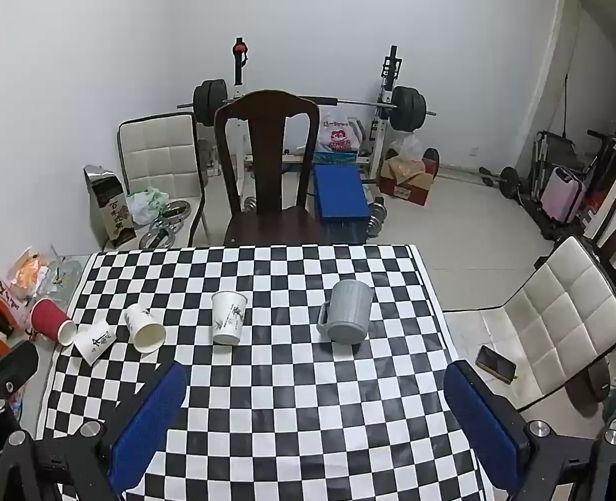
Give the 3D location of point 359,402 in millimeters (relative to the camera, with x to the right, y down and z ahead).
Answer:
(85, 249, 460)

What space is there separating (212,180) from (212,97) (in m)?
0.698

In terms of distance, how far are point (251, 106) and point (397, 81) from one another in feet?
4.352

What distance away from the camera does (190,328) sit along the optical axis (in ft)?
1.788

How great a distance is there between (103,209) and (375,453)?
1.128m

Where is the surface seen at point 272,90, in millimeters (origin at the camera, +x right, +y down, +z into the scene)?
(-134, -591, 1024)

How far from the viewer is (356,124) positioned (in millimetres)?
1964

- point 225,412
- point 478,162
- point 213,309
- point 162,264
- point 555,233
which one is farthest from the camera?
point 478,162

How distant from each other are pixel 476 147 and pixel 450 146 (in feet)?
0.849

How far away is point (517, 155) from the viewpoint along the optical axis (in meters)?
2.245

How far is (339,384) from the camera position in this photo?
0.483m

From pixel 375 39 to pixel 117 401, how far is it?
218.3 cm

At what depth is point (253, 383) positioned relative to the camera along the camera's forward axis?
477 mm

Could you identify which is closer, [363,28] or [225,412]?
[225,412]

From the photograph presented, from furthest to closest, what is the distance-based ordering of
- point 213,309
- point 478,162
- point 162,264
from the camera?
point 478,162 → point 162,264 → point 213,309

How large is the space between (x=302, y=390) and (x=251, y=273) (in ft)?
0.900

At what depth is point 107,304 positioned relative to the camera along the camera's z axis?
0.565 meters

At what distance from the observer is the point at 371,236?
69.23 inches

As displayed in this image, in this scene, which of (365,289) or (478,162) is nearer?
(365,289)

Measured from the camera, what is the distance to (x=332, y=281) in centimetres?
64.2

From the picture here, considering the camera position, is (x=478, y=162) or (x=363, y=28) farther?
(x=478, y=162)

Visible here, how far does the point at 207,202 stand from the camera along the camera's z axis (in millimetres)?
1930

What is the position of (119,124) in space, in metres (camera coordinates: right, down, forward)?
(-0.847, -0.585, 1.117)
